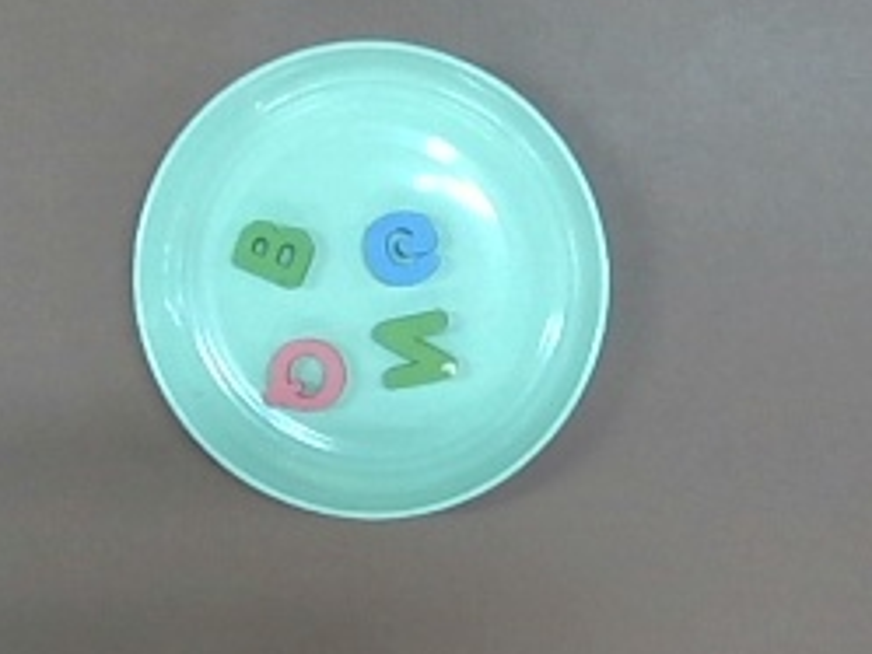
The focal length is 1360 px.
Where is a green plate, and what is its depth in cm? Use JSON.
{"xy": [369, 253], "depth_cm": 58.2}
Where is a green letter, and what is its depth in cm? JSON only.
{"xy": [400, 333], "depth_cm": 58.9}
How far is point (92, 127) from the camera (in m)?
0.581
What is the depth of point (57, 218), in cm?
58.8
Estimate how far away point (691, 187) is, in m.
0.579
